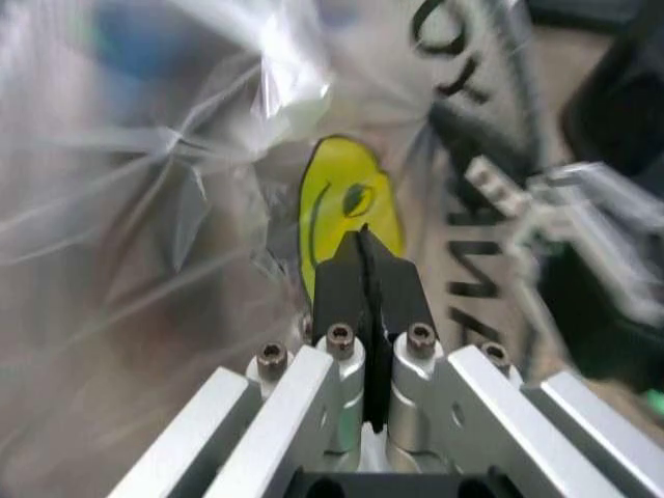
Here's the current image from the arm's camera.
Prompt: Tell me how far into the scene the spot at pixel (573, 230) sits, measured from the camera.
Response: about 5.2 inches

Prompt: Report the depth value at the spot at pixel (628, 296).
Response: about 4.7 inches

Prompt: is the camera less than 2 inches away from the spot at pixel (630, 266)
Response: no

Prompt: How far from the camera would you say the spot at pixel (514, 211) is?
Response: about 6.2 inches

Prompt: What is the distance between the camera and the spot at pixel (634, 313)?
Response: about 4.6 inches

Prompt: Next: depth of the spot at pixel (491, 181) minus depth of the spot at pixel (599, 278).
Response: about 1.9 inches

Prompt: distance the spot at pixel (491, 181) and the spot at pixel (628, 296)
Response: about 2.7 inches

